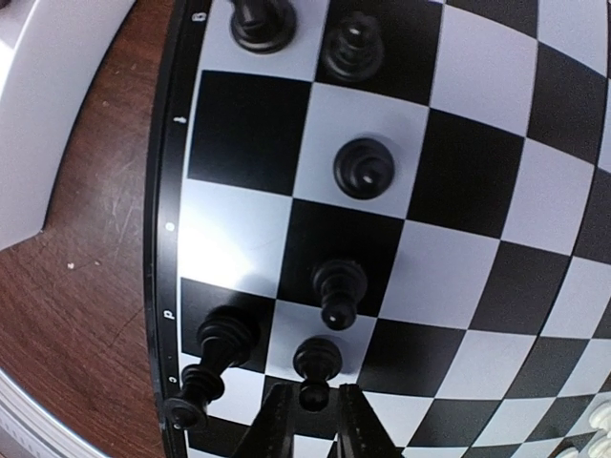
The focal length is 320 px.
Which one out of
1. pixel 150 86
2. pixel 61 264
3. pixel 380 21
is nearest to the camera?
pixel 380 21

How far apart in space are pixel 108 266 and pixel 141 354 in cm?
4.5

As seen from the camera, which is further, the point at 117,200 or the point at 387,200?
the point at 117,200

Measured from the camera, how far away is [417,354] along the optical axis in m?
0.098

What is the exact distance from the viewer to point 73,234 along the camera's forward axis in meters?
0.116

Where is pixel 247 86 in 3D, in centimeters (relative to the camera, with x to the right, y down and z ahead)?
(-1.7, -3.8, 8.0)

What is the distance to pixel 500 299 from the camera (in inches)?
3.57

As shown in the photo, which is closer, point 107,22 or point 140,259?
point 107,22

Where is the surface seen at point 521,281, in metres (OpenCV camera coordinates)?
(0.069, 0.018, 0.089)

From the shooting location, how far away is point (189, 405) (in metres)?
0.064

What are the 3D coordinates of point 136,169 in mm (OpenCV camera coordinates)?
(-64, -21, 106)

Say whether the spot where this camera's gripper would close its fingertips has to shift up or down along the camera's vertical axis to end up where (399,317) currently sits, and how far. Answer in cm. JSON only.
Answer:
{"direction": "up", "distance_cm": 2.7}

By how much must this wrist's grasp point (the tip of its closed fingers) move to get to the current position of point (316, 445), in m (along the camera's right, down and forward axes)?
(0.001, 0.036, 0.022)

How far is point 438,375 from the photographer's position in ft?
0.328

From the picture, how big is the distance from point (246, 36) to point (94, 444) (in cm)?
26.5

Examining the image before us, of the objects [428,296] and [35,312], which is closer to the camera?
[428,296]

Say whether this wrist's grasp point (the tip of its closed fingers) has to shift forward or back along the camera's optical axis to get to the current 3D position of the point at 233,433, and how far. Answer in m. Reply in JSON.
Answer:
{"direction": "forward", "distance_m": 0.024}

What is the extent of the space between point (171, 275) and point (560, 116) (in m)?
0.133

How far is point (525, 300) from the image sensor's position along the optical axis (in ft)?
0.296

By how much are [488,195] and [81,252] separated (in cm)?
15.6

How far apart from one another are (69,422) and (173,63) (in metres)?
0.244

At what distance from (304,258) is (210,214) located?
1.17 inches

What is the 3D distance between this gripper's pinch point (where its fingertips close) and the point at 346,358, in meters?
0.017

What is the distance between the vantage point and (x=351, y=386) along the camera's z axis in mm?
87

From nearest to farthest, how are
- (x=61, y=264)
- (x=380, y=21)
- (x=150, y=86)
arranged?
1. (x=380, y=21)
2. (x=150, y=86)
3. (x=61, y=264)

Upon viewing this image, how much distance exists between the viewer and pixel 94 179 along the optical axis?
0.108 meters

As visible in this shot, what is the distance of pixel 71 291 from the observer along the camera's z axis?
0.124 meters
